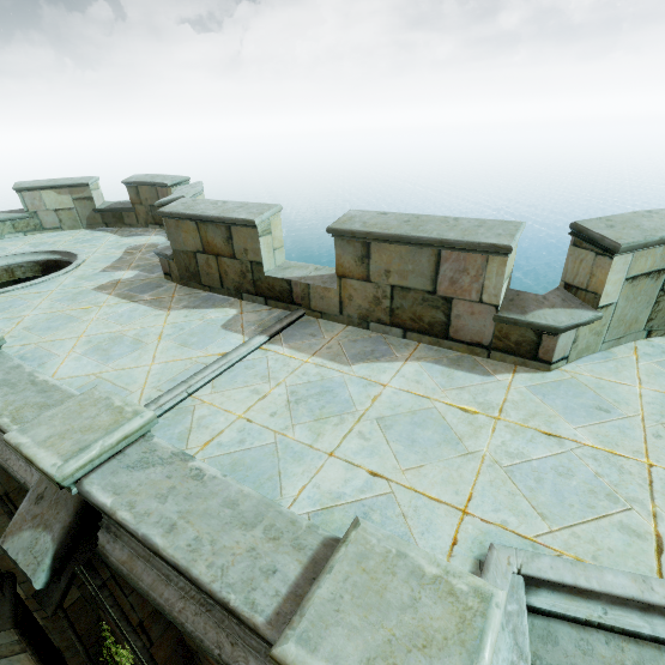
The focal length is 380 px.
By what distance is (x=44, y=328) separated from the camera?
20.6 feet

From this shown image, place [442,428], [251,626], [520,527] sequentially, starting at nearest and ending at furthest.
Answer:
1. [251,626]
2. [520,527]
3. [442,428]

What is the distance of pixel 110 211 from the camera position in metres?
12.7

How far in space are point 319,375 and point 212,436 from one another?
1447 mm

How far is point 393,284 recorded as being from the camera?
5.10m

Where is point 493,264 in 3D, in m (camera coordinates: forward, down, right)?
(4.31, -0.76, 1.80)

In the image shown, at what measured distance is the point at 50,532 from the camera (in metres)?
3.39

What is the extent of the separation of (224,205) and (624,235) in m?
5.70

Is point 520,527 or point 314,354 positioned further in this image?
point 314,354

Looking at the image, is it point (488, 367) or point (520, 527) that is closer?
point (520, 527)

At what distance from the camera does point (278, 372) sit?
15.8ft

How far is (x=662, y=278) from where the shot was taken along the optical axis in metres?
4.61

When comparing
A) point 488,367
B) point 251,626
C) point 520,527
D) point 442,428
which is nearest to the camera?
point 251,626

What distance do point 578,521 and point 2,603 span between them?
9.59 m

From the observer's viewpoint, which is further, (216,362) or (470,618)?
(216,362)

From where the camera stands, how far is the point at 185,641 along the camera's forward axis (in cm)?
518

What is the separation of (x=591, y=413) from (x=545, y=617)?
2.14 meters

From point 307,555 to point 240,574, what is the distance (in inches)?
17.6

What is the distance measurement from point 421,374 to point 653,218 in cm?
331

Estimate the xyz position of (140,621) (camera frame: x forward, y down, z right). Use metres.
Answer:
(4.45, 3.43, -2.27)

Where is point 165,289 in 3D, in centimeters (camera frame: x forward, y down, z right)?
(760, -84, -328)

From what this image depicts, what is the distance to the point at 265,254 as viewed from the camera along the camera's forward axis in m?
6.25

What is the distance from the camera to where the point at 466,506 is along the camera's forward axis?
2994 millimetres
